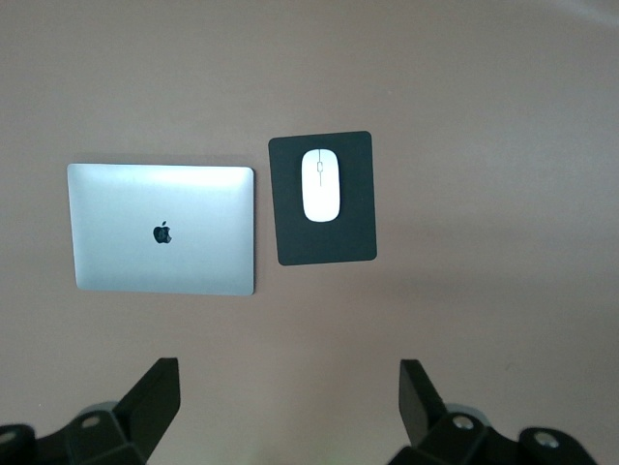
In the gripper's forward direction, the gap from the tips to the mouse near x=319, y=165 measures 16.9 in.
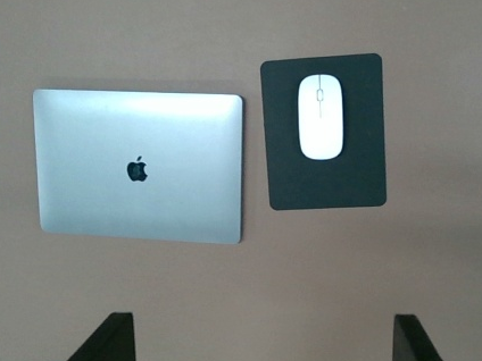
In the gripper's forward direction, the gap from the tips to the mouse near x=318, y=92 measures 16.8 in.
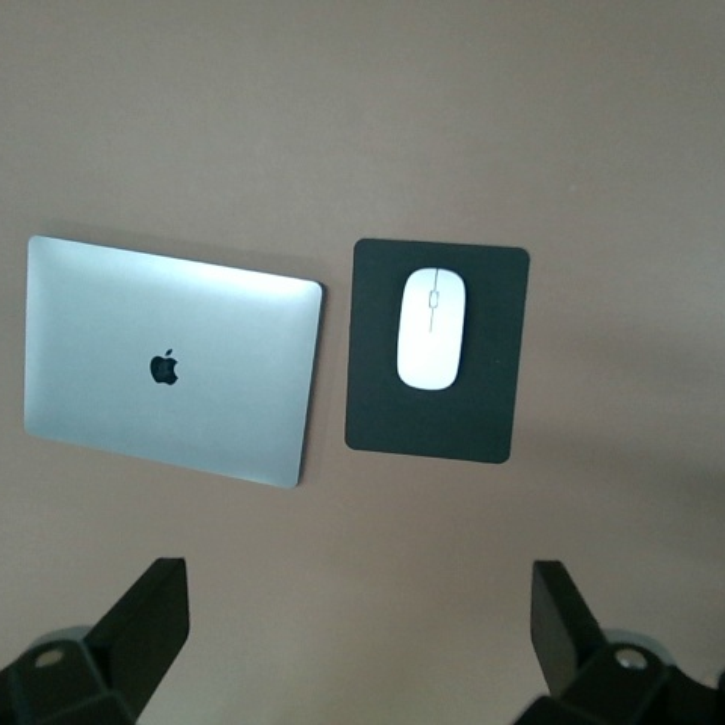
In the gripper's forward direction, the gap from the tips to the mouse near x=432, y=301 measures 14.9 in.
